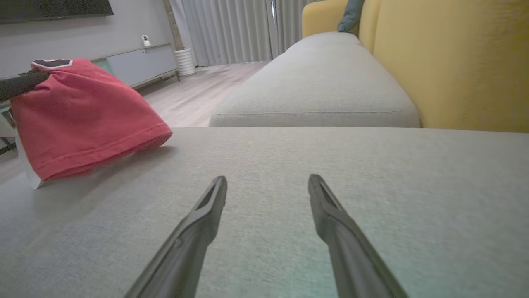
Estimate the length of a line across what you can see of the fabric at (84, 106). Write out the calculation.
Real size ≈ 13.9 cm
Endpoints: (67, 59), (105, 162)
Apparent size = sqrt((105 - 67)^2 + (162 - 59)^2) = 110 px
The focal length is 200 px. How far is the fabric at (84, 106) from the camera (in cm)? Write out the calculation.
Distance = focal length * real size / apparent size = 200 * 13.9 / 110 = 25.3 cm
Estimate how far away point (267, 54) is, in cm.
344.7
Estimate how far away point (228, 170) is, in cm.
24.3
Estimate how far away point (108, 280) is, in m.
0.150
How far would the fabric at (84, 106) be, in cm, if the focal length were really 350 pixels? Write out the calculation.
Distance = focal length * real size / apparent size = 350 * 13.9 / 110 = 44.2 cm
